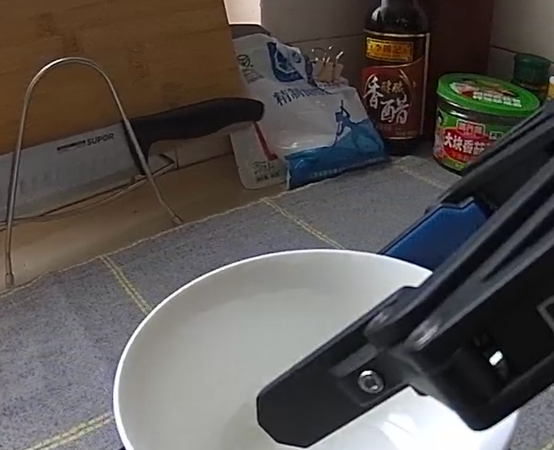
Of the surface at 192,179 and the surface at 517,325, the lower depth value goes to the surface at 517,325.
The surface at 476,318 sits 3.2 in from the camera.
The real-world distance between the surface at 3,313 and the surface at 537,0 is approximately 23.8 in.
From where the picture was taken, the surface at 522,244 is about 3.4 in away.
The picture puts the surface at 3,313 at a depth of 14.8 in.
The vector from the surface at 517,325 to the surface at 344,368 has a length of 1.8 in.
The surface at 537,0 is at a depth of 23.0 in.
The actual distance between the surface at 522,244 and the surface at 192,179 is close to 19.6 in.
